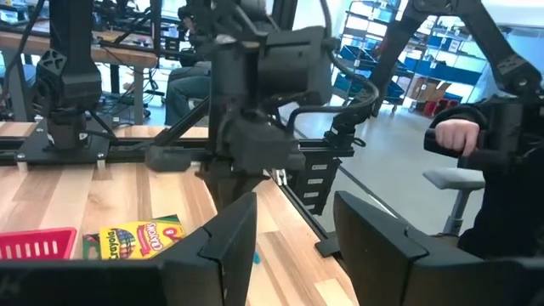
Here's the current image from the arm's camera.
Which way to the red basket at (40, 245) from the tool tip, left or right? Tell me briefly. From what I can see, left.
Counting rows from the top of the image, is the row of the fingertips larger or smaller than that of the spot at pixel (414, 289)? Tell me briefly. The row number is smaller for the fingertips.
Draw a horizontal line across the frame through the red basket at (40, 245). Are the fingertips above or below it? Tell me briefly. The fingertips appear above the red basket at (40, 245) in the frame.
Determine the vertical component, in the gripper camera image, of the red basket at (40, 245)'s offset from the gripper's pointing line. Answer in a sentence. Move 12.0 cm down.
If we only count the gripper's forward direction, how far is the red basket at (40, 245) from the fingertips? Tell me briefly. 12.5 cm forward.
